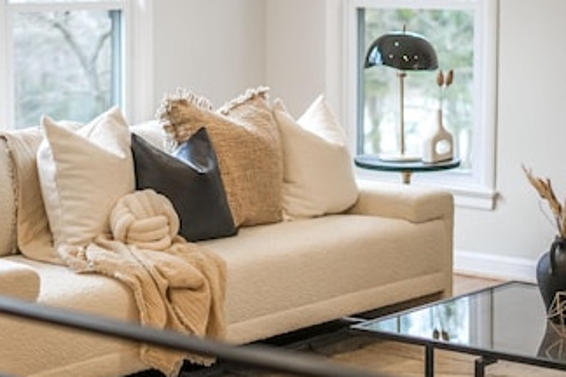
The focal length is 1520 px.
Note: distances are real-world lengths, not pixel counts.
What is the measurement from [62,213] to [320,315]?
3.32ft

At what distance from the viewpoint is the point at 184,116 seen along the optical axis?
5420 mm

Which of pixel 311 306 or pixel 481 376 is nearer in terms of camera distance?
pixel 481 376

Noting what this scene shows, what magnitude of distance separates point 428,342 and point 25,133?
1.64m

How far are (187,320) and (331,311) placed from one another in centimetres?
80

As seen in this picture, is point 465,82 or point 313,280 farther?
point 465,82

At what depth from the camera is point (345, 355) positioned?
553cm

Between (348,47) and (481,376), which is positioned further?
(348,47)

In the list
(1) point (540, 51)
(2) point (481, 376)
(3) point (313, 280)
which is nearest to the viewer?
(2) point (481, 376)

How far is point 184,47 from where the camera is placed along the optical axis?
702cm

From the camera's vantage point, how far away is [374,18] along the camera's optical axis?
23.6 ft

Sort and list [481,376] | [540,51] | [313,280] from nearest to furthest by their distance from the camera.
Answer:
1. [481,376]
2. [313,280]
3. [540,51]

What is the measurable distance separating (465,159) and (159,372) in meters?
2.45

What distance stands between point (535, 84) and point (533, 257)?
2.51ft

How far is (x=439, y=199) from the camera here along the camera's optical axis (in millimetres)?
5870

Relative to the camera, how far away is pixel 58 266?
4.77 m

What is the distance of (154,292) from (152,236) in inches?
10.9

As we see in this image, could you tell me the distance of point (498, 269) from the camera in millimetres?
6854

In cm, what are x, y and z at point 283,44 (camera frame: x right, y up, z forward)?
(0, 70, 739)

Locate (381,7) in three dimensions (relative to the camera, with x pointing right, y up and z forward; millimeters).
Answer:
(463, 849, 7142)

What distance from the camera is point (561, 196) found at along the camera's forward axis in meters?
6.63

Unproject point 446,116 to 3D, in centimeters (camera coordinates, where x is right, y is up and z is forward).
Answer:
(75, 33, 704)

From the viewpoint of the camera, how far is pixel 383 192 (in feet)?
19.3
